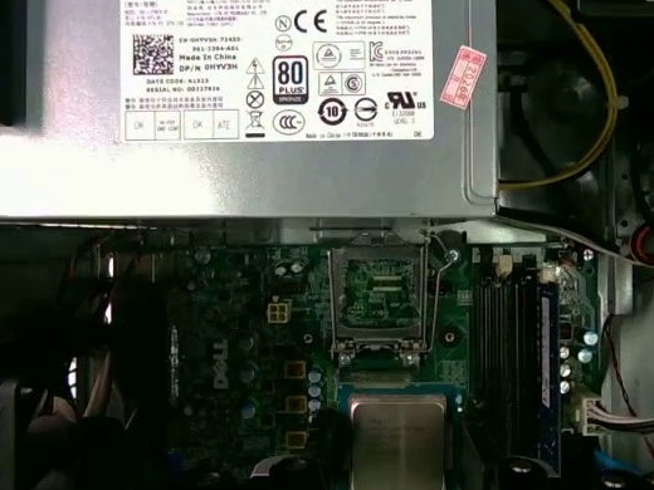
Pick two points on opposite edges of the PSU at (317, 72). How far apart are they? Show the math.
Physical size: about 11.8 cm
Endpoints: (22, 72), (494, 72)
Apparent size = 494 - 22 = 472 px
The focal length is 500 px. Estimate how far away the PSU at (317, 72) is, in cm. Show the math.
Depth = focal length * physical size / apparent size = 500 * 11.8 / 472 = 12.5 cm
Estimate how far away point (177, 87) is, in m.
0.123
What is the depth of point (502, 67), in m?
0.277
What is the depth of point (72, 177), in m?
0.123
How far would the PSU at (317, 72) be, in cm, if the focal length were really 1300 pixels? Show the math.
Depth = focal length * physical size / apparent size = 1300 * 11.8 / 472 = 32.5 cm
